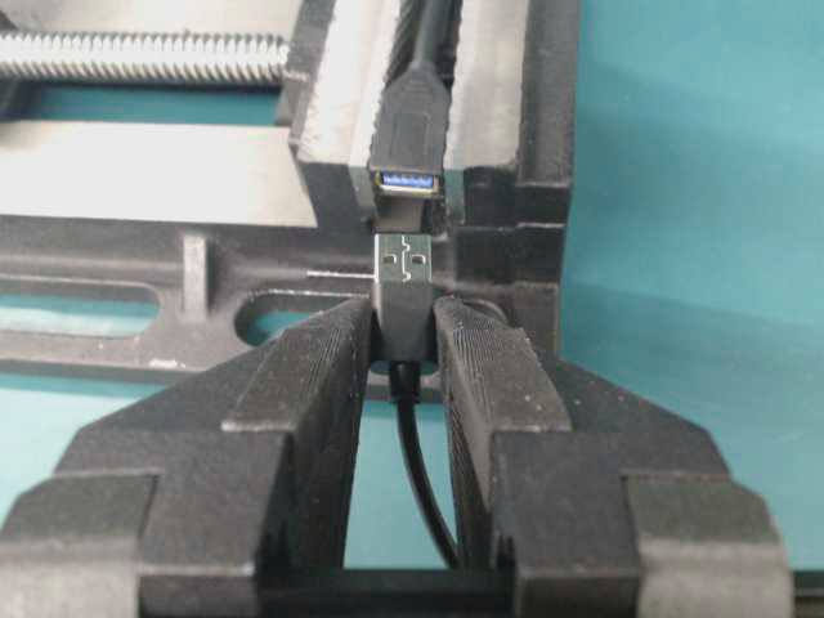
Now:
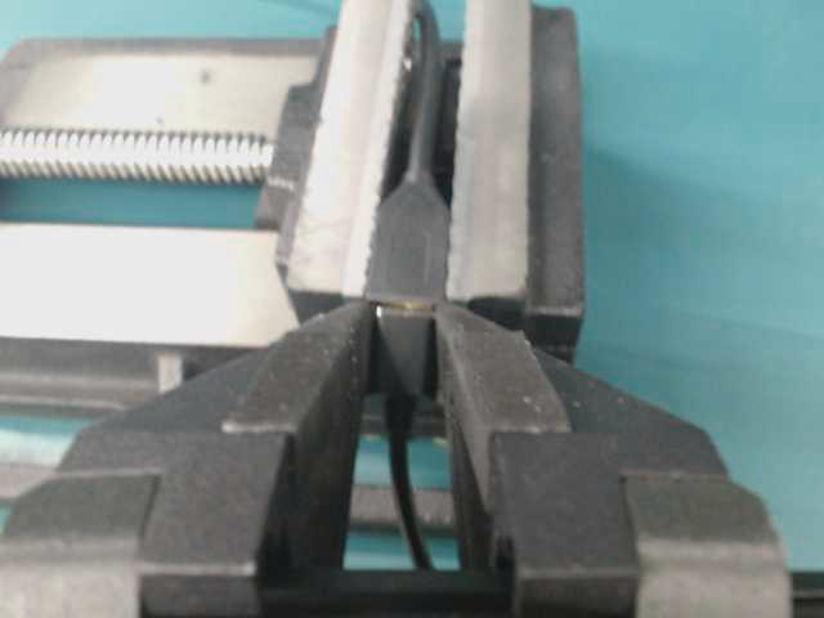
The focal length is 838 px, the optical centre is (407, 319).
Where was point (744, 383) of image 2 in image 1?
[733, 271]
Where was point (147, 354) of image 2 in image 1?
[173, 235]
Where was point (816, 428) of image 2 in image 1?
[799, 310]
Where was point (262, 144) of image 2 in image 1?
[279, 45]
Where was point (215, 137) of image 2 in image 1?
[236, 38]
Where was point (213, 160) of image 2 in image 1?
[234, 59]
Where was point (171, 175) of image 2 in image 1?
[195, 74]
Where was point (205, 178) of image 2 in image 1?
[227, 76]
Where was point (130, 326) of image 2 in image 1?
[158, 207]
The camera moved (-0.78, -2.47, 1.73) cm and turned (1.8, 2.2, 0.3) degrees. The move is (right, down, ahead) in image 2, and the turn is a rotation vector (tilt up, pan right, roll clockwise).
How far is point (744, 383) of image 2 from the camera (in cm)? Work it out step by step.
Same point in image 1: (733, 271)
Lens distortion: small
With the camera's turn undone = (733, 271) rotated by (-1.8, -2.2, -0.3) degrees = (696, 296)
Parallax in y = 296 - 383 = -87 px
Pixels from centre = 296 - 319 = -23 px
Depth = (focal length · move down - pixels from centre · move ahead) / parallax = (838 · (-2.47) - (-23) · 1.73) / (-87) = (-2069.86 - (-39.79)) / (-87) = -2030.07 / (-87) = 23.3 cm
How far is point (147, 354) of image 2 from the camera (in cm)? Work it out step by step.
Same point in image 1: (173, 235)
Lens distortion: small
With the camera's turn undone = (173, 235) rotated by (-1.8, -2.2, -0.3) degrees = (138, 262)
Parallax in y = 262 - 354 = -92 px
Pixels from centre = 262 - 319 = -57 px
Depth = (focal length · move down - pixels from centre · move ahead) / parallax = (838 · (-2.47) - (-57) · 1.73) / (-92) = (-2069.86 - (-98.61)) / (-92) = -1971.25 / (-92) = 21.4 cm
